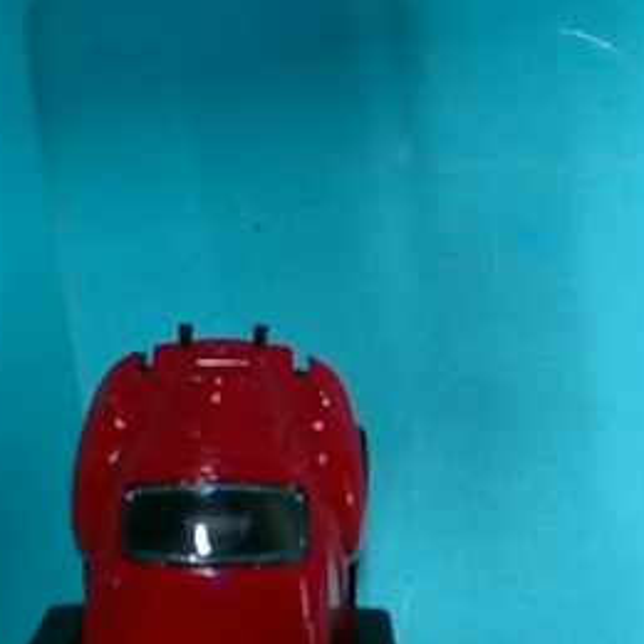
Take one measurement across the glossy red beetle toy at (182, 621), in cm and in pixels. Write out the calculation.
Physical span: about 3.7 cm
Edge pixels: (82, 621), (350, 621)
Apparent span = 350 - 82 = 268 px
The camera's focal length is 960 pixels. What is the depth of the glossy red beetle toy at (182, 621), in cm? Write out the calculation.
Depth = focal length * physical span / apparent span = 960 * 3.7 / 268 = 13.3 cm
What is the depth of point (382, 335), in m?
0.192
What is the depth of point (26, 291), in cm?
19.6
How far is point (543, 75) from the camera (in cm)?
17.7
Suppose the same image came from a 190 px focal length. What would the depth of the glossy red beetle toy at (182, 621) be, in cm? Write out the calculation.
Depth = focal length * physical span / apparent span = 190 * 3.7 / 268 = 2.6 cm
